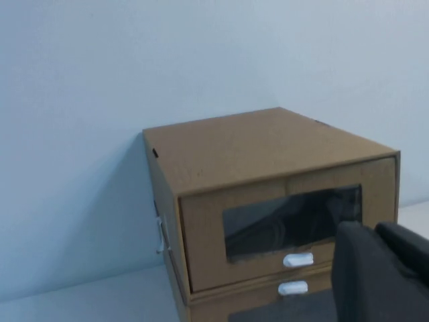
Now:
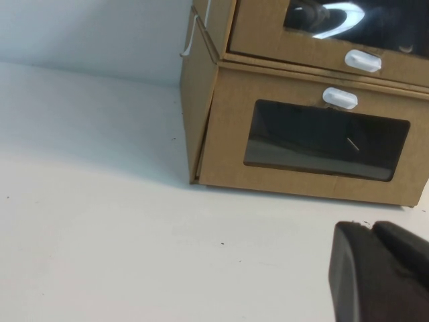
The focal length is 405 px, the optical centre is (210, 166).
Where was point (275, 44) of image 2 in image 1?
[226, 274]
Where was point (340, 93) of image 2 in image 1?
[291, 285]
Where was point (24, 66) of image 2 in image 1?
[29, 296]
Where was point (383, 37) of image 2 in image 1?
[306, 236]
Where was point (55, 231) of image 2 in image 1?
out of view
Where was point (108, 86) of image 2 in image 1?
[104, 290]
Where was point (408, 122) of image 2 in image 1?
hidden
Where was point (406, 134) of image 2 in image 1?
hidden
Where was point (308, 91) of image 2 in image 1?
[265, 293]
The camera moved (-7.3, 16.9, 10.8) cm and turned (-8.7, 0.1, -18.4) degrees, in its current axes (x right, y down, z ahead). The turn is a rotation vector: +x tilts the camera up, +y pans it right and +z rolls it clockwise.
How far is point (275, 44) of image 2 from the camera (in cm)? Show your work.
Same point in image 1: (226, 274)
Lens distortion: small
Without the rotation = (226, 274) rotated by (8.7, -0.1, 18.4) degrees = (201, 211)
Parallax in y = 211 - 44 = 167 px
Pixels from centre = 211 - 166 = 45 px
Depth = (focal length · move down - pixels from centre · move ahead) / parallax = (405 · 16.9 - 45 · 10.8) / 167 = (6844.5 - 486) / 167 = 6358.5 / 167 = 38.1 cm
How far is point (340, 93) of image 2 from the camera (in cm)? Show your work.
Same point in image 1: (291, 285)
Lens distortion: small
Without the rotation = (291, 285) rotated by (8.7, -0.1, 18.4) degrees = (257, 240)
Parallax in y = 240 - 93 = 147 px
Pixels from centre = 240 - 166 = 74 px
Depth = (focal length · move down - pixels from centre · move ahead) / parallax = (405 · 16.9 - 74 · 10.8) / 147 = (6844.5 - 799.2) / 147 = 6045.3 / 147 = 41.1 cm
